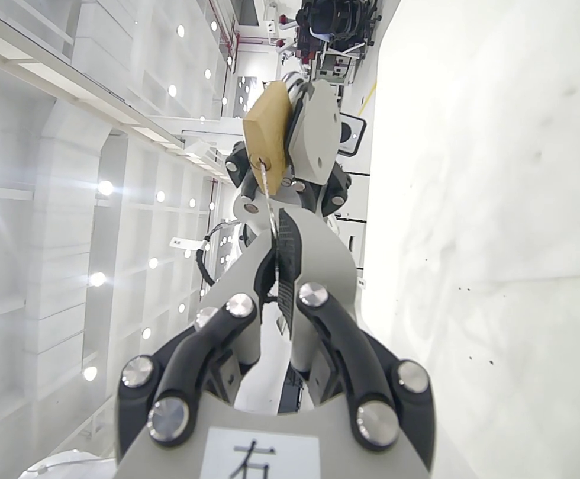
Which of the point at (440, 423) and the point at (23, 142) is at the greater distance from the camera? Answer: point at (23, 142)
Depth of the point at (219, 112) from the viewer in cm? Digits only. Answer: 608.9
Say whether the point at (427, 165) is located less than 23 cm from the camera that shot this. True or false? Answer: false
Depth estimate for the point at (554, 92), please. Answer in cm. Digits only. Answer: 17.4
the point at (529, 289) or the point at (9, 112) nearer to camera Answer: point at (529, 289)
